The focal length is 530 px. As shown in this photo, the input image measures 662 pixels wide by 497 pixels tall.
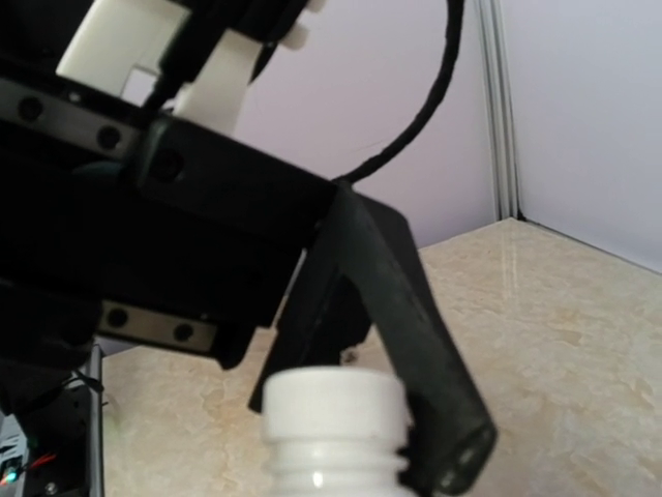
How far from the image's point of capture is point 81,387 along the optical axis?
61.8 cm

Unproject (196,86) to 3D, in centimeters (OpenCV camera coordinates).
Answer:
(-3.3, -4.1, 12.9)

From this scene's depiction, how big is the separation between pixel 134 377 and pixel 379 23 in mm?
616

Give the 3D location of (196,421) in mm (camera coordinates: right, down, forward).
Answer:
(-139, 185, 540)

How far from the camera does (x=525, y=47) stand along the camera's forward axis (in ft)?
2.578

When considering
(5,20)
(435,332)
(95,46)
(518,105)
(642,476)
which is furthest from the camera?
(518,105)

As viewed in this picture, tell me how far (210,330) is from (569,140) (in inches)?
30.00

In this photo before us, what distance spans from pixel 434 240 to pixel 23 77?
33.71 inches

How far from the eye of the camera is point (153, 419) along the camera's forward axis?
0.554m

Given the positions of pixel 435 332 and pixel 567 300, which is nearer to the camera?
pixel 435 332

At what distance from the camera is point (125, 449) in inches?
20.18

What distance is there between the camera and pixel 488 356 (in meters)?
0.554

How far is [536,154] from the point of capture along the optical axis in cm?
85.2

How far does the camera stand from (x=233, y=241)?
137 millimetres

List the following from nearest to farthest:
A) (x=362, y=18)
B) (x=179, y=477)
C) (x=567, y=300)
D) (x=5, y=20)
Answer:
(x=5, y=20)
(x=179, y=477)
(x=567, y=300)
(x=362, y=18)

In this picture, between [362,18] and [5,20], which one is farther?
[362,18]

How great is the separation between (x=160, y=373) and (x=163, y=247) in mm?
564

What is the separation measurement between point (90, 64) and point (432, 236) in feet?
2.742

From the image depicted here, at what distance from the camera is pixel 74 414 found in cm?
53.6

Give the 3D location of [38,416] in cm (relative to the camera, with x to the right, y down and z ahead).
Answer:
(-29.7, 17.4, 49.2)

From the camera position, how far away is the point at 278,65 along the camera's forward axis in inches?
28.70

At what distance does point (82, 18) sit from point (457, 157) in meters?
0.799
